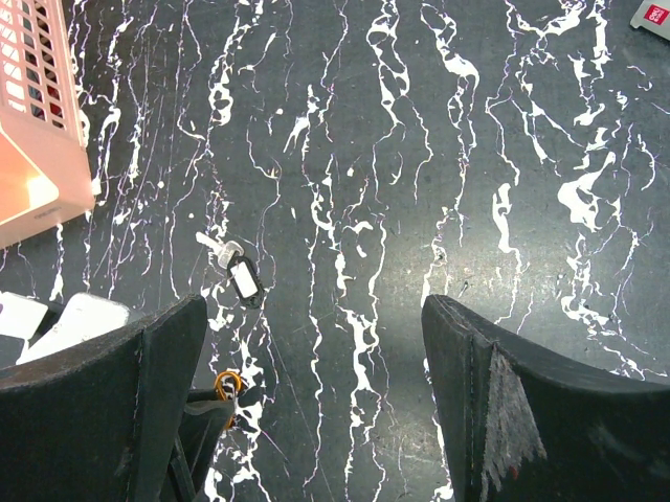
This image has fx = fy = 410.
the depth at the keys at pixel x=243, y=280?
The keys at pixel x=243, y=280 lies at roughly 14.1 in from the camera.
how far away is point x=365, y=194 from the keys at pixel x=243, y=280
Taking depth into account, the keys at pixel x=243, y=280 and point x=365, y=194 are 5.1 in apart.
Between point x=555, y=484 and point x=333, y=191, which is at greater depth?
As for point x=555, y=484 and point x=333, y=191, the farther away is point x=333, y=191.
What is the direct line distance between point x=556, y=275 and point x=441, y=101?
The real-world distance between point x=556, y=275 and point x=441, y=101 is approximately 6.3 in.
